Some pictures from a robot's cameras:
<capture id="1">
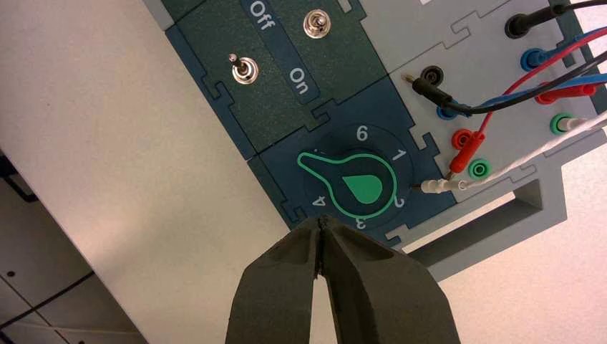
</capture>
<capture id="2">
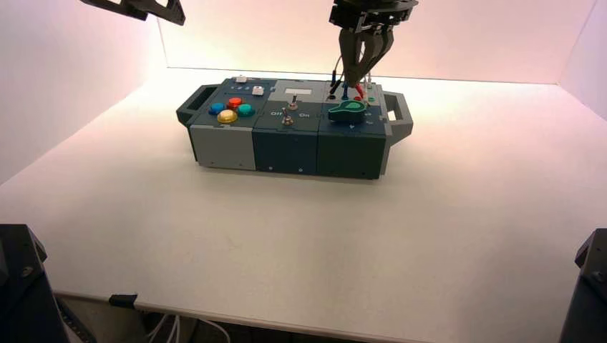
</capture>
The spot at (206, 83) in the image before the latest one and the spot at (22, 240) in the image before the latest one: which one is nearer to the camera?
The spot at (206, 83) in the image before the latest one.
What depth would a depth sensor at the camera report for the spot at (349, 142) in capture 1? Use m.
0.201 m.
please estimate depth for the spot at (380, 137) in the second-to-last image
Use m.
0.199 m.
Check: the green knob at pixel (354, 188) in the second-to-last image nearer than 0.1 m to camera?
No.
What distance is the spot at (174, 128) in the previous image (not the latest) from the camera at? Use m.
0.296 m.
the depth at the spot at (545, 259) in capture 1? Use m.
0.299 m.
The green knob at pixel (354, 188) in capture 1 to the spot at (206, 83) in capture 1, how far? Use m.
0.118 m.
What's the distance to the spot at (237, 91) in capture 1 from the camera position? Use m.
0.199 m.
